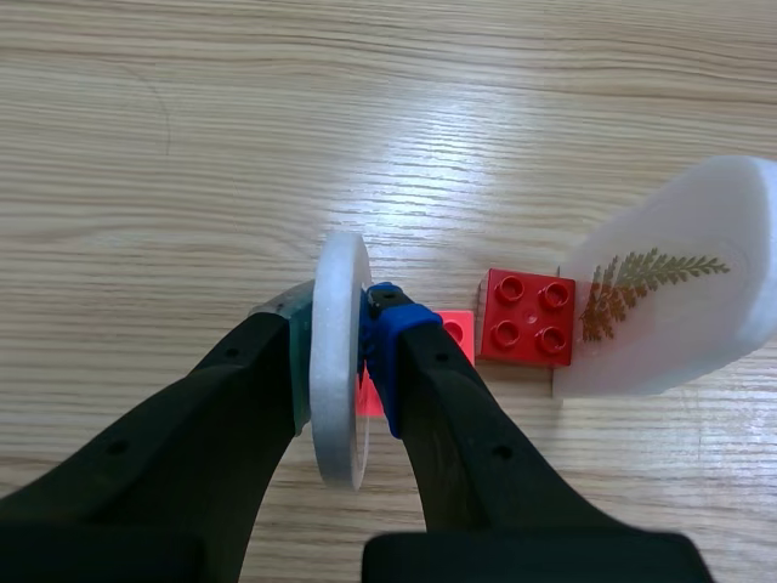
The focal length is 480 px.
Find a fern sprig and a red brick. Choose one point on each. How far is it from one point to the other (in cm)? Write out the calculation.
Fern sprig: pixel (636, 283), depth ≈ 13.0 cm
Red brick: pixel (527, 318), depth ≈ 17.3 cm
Offset across the image ≈ 2.2 cm
Depth offset = 17.3 - 13.0 = 4.3 cm
Straight-line distance = √(offset across the image² + depth offset²) = √(2.2² + 4.3²) = 4.8 cm
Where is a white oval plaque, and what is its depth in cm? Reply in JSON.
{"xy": [704, 242], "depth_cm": 10.6}
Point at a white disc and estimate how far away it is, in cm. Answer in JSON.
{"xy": [336, 273], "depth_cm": 10.0}
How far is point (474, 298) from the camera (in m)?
0.198
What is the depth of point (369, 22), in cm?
22.5
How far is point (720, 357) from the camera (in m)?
0.100
